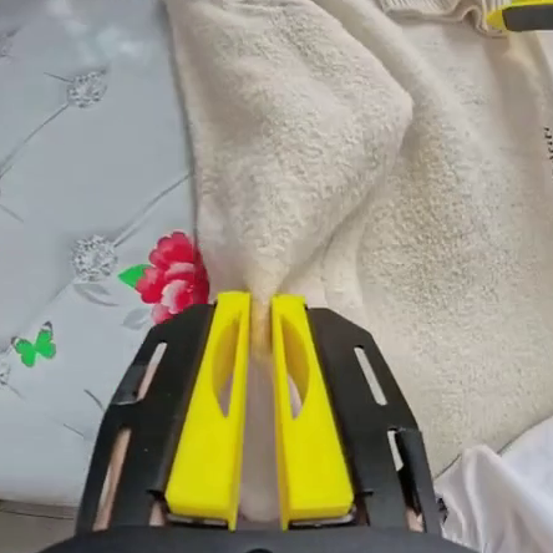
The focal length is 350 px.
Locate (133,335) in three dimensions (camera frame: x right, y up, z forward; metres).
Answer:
(-0.105, -0.043, 0.243)

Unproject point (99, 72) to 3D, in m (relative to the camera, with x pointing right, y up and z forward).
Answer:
(-0.149, 0.175, 0.248)

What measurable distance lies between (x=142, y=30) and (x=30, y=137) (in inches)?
5.29

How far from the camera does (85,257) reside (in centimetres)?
24.2

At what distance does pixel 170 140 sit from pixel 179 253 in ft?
0.294

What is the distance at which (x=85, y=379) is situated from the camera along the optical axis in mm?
234

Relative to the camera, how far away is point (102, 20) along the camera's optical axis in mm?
249

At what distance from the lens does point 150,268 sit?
24.9 centimetres

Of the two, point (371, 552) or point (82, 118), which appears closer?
point (371, 552)

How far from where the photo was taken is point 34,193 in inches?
9.35

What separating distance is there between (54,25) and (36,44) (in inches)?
0.98

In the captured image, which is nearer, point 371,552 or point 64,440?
point 371,552

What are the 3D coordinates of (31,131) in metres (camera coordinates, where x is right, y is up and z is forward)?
(-0.204, 0.125, 0.238)

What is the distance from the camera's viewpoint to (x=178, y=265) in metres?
0.252

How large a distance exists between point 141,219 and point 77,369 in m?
0.124

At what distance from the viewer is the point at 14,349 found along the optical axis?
0.745 feet

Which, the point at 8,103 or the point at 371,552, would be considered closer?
the point at 371,552

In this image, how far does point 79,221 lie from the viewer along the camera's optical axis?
243 millimetres

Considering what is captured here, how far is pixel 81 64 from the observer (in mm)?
245

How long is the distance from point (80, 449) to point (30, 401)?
0.055 meters

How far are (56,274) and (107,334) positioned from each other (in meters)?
0.062
